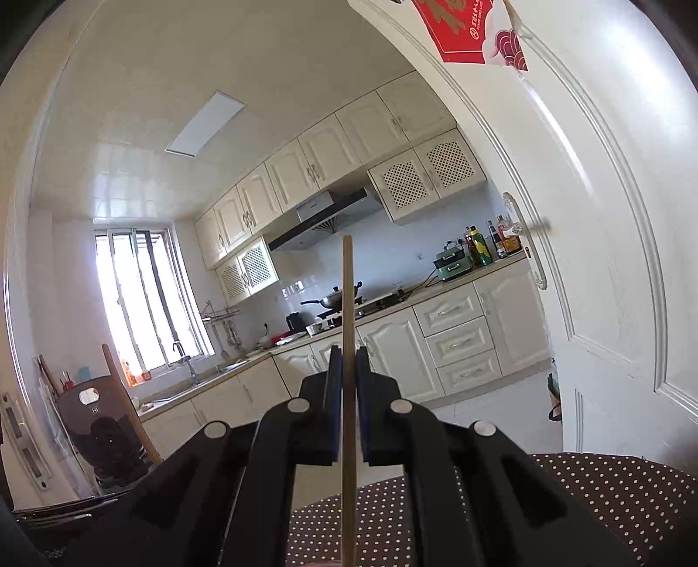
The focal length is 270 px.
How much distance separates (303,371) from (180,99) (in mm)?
2028

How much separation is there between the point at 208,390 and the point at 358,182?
5.836 feet

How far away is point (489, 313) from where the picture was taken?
1.415 metres

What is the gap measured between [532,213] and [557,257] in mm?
104

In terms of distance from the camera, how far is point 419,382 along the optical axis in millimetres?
1636

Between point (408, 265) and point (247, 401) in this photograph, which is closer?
point (247, 401)

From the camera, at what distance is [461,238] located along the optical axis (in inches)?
74.05

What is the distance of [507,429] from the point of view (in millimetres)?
1042

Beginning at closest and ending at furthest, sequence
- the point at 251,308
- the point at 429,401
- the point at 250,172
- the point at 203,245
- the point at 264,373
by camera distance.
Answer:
1. the point at 429,401
2. the point at 264,373
3. the point at 250,172
4. the point at 203,245
5. the point at 251,308

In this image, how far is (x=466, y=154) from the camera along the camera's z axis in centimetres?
155.5

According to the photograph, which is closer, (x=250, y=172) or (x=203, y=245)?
(x=250, y=172)

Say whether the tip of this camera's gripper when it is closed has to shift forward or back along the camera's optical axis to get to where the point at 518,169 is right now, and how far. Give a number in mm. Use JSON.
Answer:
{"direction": "forward", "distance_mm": 313}

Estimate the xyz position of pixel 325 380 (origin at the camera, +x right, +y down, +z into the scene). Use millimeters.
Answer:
(-8, 34, 94)

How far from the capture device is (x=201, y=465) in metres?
0.052

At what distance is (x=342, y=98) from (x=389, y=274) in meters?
1.413

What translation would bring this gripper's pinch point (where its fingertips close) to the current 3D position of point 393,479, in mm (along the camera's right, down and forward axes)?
(58, 219, 160)

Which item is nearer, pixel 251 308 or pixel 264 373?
pixel 264 373

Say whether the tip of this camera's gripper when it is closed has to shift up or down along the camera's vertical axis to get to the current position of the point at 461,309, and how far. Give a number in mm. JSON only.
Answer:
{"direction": "down", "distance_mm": 95}

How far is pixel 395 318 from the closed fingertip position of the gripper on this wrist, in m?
1.545

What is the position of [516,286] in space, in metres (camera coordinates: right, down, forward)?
(0.955, 0.003, 1.332)

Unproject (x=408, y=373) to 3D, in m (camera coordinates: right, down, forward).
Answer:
(0.390, 0.560, 1.652)

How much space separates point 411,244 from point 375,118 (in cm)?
98.5

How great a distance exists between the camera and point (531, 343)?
4.372ft

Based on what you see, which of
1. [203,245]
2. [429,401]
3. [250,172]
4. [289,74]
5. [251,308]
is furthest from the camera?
[251,308]

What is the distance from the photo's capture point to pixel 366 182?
1959 millimetres

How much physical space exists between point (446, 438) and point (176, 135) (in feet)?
6.463

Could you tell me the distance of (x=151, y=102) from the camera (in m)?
0.927
